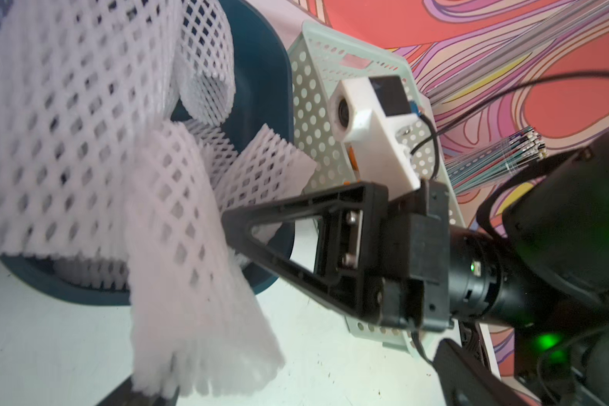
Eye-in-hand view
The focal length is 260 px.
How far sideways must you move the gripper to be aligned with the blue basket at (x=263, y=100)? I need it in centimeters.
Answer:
Left by 5.0 cm
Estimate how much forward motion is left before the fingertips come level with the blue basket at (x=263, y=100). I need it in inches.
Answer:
Approx. 9.1 in
